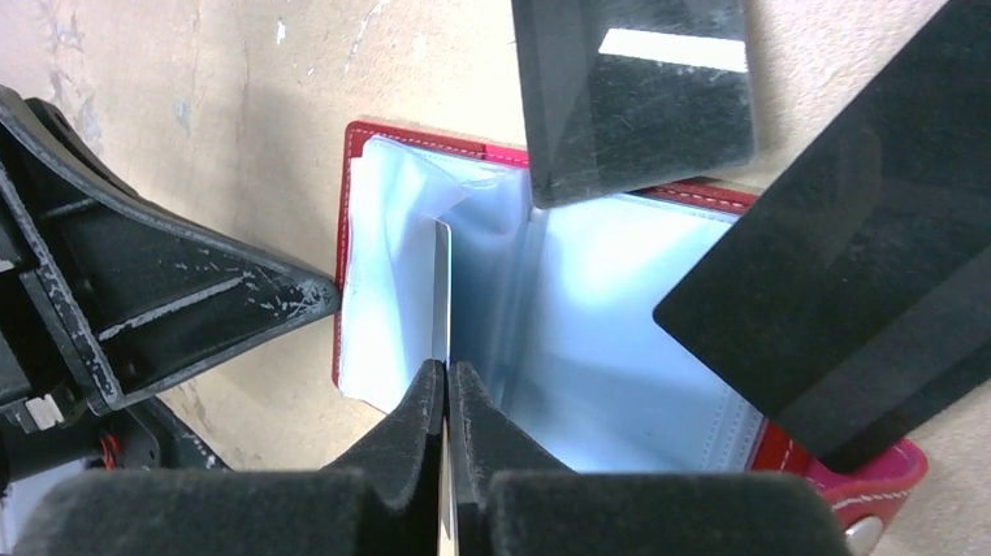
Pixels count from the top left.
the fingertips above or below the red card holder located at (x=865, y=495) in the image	above
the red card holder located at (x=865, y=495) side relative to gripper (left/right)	right
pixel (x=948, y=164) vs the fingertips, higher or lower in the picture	higher
